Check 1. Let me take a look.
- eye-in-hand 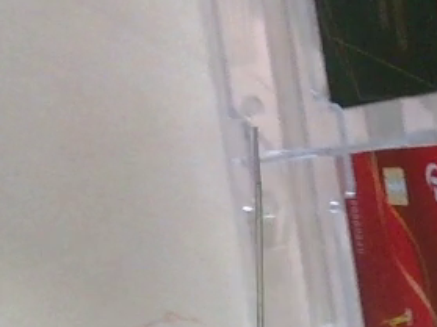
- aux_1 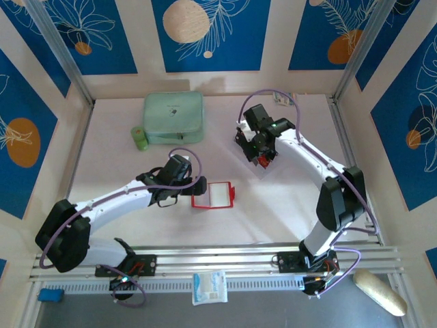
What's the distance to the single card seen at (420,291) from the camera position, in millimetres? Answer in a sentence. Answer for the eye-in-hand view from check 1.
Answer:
The single card seen at (420,291) has a depth from the camera of 172 mm.
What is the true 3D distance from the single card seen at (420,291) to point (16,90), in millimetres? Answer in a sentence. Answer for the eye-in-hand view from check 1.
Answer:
In the real scene, the single card seen at (420,291) and point (16,90) are separated by 150 mm, point to point.
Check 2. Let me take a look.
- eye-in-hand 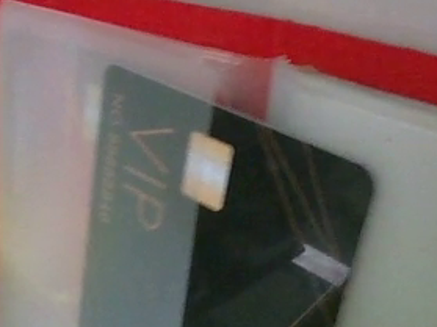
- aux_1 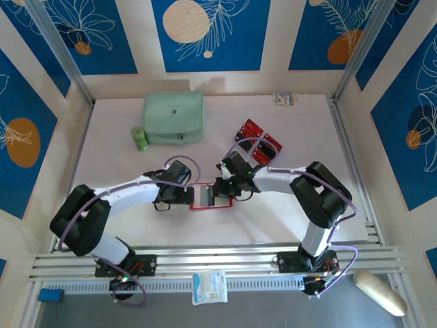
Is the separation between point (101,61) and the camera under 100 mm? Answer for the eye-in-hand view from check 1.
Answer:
No.
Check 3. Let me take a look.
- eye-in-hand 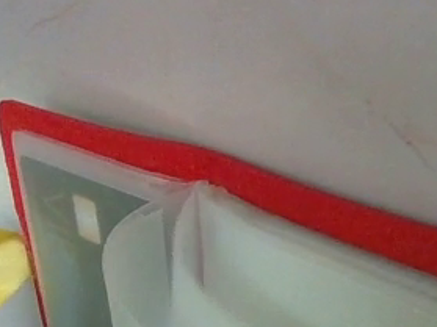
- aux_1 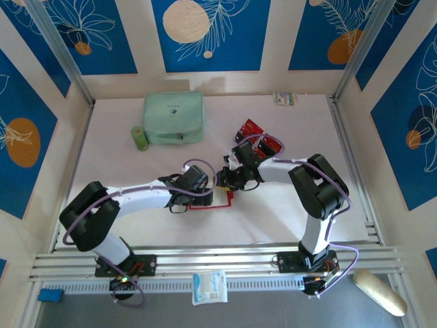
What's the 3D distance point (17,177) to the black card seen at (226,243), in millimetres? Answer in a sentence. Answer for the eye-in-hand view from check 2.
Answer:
Measured in 3D, the distance from point (17,177) to the black card seen at (226,243) is 62 mm.
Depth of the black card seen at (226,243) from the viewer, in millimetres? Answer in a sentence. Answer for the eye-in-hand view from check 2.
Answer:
The camera is separated from the black card seen at (226,243) by 107 mm.
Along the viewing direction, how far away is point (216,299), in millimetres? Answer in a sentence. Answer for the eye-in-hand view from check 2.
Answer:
From the lens, point (216,299) is about 111 mm away.
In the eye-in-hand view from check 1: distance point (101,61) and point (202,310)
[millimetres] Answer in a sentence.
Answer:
The segment joining point (101,61) and point (202,310) has a length of 96 mm.
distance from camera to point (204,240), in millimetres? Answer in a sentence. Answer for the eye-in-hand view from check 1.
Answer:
Point (204,240) sits 222 mm from the camera.
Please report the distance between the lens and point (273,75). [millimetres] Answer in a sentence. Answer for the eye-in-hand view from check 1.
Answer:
From where the picture was taken, point (273,75) is about 220 mm away.
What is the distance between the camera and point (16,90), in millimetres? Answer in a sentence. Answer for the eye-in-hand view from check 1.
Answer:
The range from the camera to point (16,90) is 219 mm.
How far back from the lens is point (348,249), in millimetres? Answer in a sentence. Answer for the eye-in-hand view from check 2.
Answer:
Looking through the camera, point (348,249) is about 92 mm away.
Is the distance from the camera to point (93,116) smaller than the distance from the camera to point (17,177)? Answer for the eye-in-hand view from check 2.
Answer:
Yes.
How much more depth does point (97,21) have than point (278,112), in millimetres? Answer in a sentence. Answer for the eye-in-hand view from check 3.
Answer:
Along the optical axis, point (97,21) is offset behind point (278,112) by 37 mm.
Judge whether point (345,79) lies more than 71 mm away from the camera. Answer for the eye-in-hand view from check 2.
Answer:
Yes.
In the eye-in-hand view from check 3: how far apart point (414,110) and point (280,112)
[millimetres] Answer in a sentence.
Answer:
A straight line from point (414,110) to point (280,112) would be 26 mm long.
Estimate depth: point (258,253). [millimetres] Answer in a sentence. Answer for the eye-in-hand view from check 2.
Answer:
Looking through the camera, point (258,253) is about 103 mm away.
